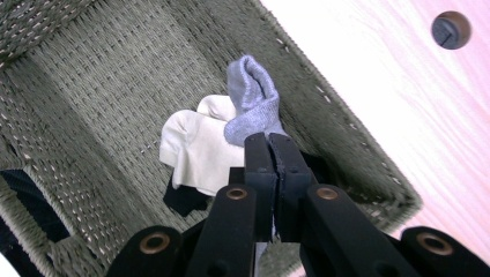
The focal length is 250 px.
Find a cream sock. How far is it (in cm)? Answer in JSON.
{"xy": [197, 151], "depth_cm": 27.6}
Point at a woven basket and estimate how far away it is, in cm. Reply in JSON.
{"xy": [112, 62], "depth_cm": 31.2}
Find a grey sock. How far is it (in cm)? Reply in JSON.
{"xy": [254, 95], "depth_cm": 13.5}
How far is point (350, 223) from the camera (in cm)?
5.9
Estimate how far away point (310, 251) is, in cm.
7.3
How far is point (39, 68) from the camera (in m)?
0.311
